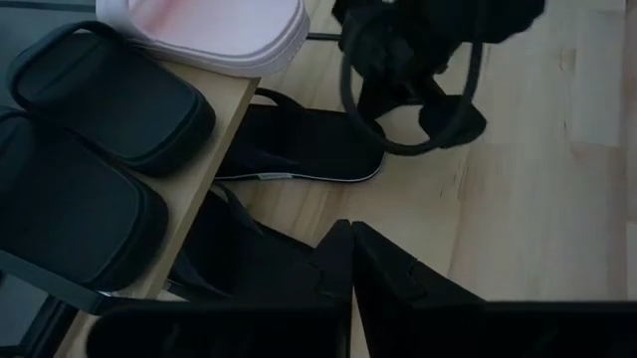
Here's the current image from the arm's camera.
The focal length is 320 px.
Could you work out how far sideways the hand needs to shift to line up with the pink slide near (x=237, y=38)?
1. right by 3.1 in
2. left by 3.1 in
2. left by 3.1 in
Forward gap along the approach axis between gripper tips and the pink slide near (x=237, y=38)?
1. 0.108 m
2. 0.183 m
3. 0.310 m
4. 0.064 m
2. 0.183 m
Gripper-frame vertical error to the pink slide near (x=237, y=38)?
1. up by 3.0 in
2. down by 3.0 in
1. up by 3.0 in
